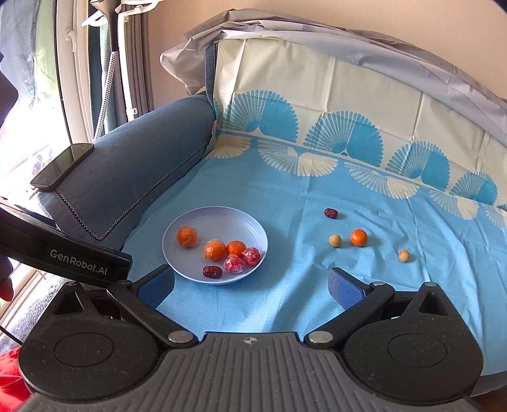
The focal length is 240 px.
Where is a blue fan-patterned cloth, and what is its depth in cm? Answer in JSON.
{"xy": [455, 238], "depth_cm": 47.0}
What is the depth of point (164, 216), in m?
0.489
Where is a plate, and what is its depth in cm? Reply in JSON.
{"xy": [214, 222], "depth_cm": 49.0}
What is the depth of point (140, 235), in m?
0.430
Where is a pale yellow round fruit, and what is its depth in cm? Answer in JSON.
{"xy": [335, 241], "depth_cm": 46.0}
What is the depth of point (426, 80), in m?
0.518
